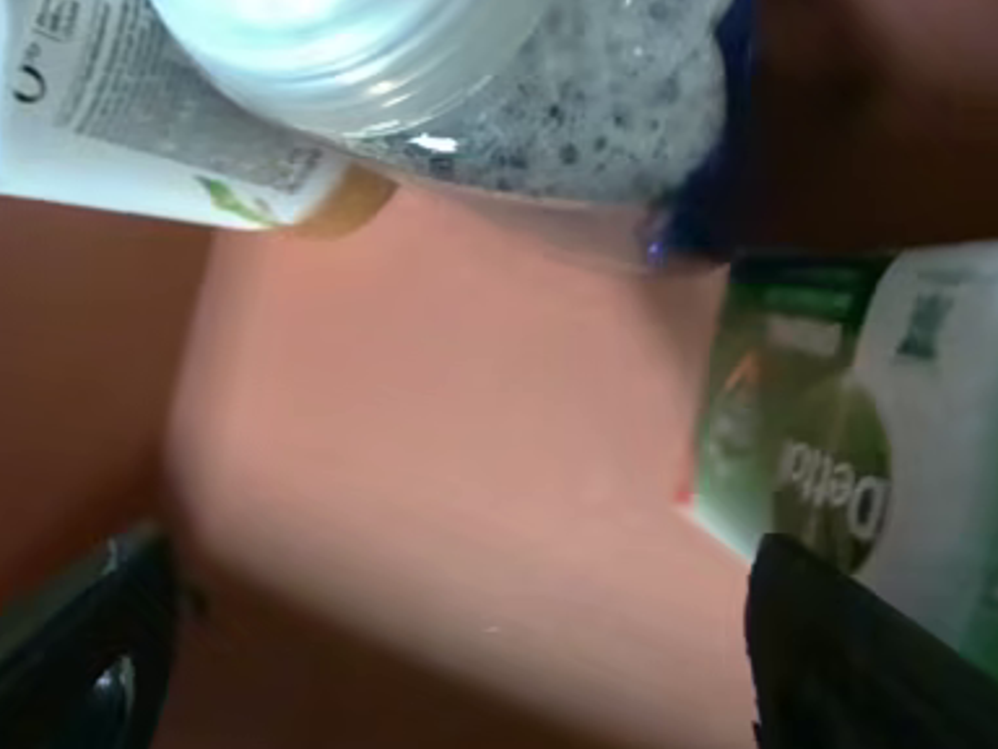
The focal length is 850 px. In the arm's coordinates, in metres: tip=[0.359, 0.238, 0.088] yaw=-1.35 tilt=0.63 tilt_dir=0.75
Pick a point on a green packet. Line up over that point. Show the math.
Green packet: pixel (970, 396)
Where the gripper would land: (608, 491)
Gap right in the picture ≈ 0.054 m
Gap up in the picture ≈ 0.023 m
Picture right, in the arm's axes = (cos(yaw), sin(yaw)) = (cos(-1.35), sin(-1.35)) = (0.219, -0.976)
Picture up, in the arm's axes = (-sin(yaw), cos(yaw)) = (0.976, 0.219)
Move = gap right × picture right + gap up × picture up = 0.054 × (0.219, -0.976) + 0.023 × (0.976, 0.219) = (0.034, -0.048) m
Target = tip + move = (0.359, 0.238) + (0.034, -0.048) = (0.393, 0.190) m
Length of the move = √(0.034² + (-0.048)²) = 0.059 m
Already lined up (within 0.02 m)? 0.059 ≥ 0.02, so no
